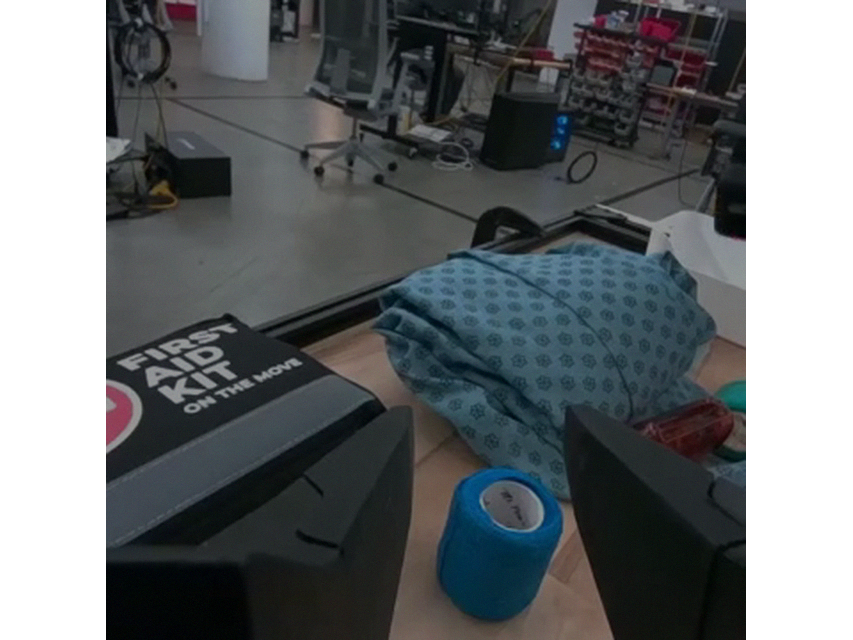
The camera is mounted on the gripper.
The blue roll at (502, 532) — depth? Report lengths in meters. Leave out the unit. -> 0.235
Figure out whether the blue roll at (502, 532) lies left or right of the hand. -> right
